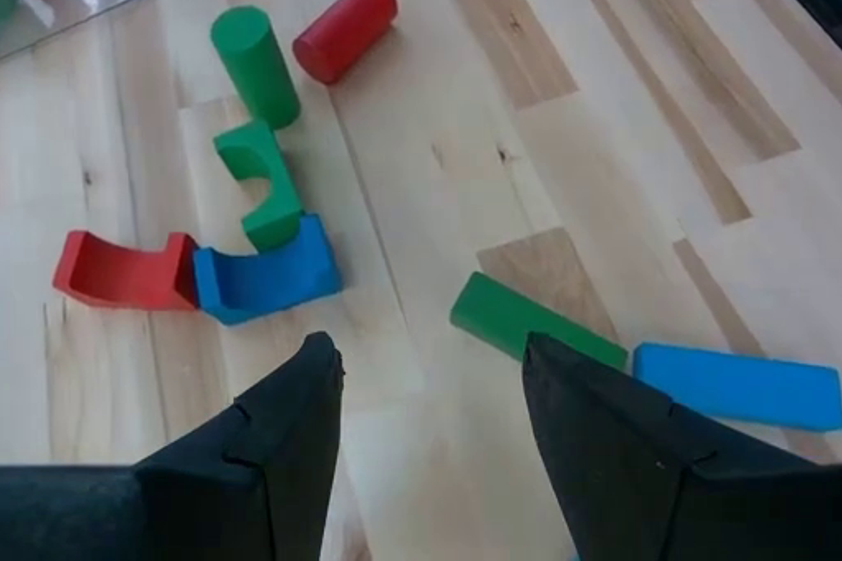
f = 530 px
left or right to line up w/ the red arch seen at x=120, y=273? Left
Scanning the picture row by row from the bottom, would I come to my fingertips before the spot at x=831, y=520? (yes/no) No
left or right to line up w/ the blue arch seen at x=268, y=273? Left
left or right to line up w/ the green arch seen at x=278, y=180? Left
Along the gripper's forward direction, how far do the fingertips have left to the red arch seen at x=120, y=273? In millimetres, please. Roughly 150 millimetres
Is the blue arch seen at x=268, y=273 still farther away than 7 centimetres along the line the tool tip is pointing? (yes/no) Yes
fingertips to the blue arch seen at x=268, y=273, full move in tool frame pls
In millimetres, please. Left by 66 millimetres, then down by 34 millimetres, then forward by 144 millimetres
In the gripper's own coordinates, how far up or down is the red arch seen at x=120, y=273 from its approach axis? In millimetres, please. Down by 36 millimetres
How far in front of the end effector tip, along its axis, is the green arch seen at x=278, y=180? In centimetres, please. Roughly 15.8 centimetres
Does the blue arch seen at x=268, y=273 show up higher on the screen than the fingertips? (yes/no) Yes
